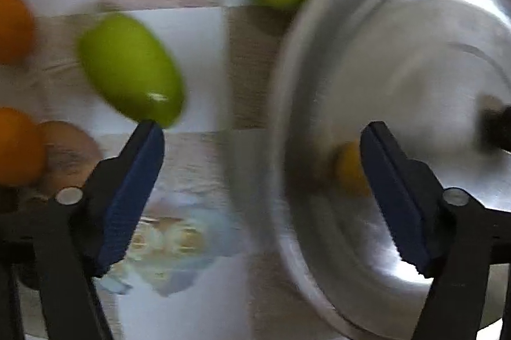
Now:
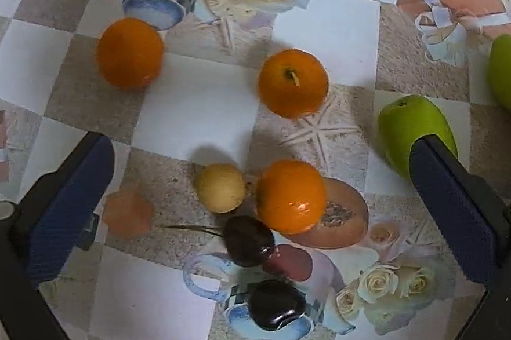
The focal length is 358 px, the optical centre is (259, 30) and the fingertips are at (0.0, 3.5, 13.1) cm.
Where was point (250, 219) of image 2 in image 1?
out of view
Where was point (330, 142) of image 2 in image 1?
[55, 81]
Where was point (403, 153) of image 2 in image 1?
[101, 81]
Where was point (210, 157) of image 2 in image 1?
out of view
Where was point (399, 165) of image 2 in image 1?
[106, 96]
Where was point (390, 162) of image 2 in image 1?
[102, 94]
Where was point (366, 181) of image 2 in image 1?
[95, 119]
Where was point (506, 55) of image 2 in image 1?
out of view
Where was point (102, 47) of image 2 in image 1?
out of view
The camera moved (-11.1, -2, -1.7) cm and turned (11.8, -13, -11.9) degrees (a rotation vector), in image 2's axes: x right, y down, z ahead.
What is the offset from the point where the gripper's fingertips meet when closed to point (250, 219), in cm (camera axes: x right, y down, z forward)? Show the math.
In image 1: out of view, so can't triangulate
Estimated depth ≈ 15.3 cm
Right of the camera ≈ -0.4 cm
Down from the camera ≈ 9.0 cm
From the fingertips = (right, down, depth) - fingertips = (-0.4, 9.0, 15.3) - (0.0, 3.5, 13.1) = (-0.4, 5.5, 2.2) cm
Between the fingers? no
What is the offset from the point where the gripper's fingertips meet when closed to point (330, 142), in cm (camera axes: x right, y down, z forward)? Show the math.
In image 1: (55, 81)
Lens distortion: too large to triangulate
Estimated depth ≈ 18.7 cm
Right of the camera ≈ 3.9 cm
Down from the camera ≈ 6.1 cm
From the fingertips = (right, down, depth) - fingertips = (3.9, 6.1, 18.7) - (0.0, 3.5, 13.1) = (3.9, 2.6, 5.6) cm
Between the fingers? no
